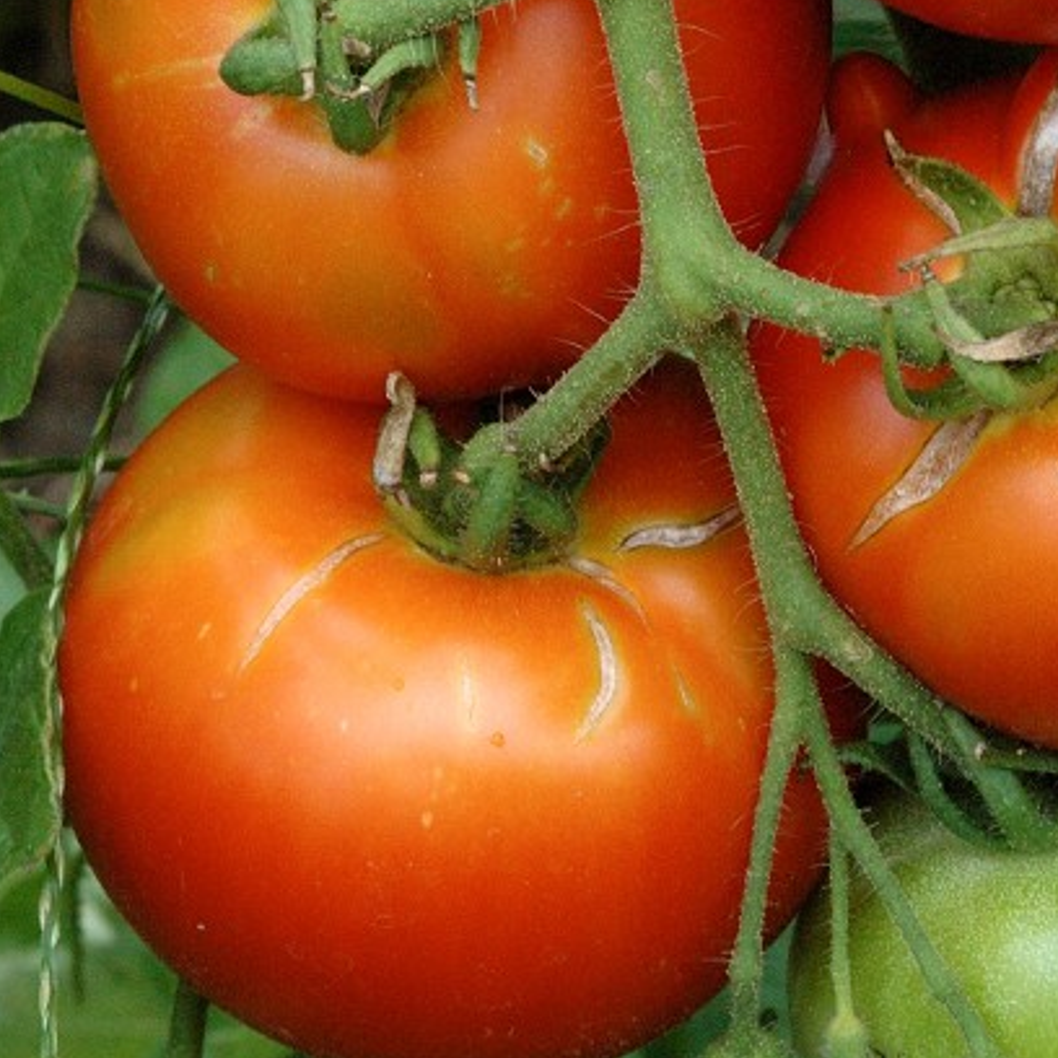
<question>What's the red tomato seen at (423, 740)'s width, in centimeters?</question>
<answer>Approximately 7.8cm.</answer>
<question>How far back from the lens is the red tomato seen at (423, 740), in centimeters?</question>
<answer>Close to 39.1cm.</answer>
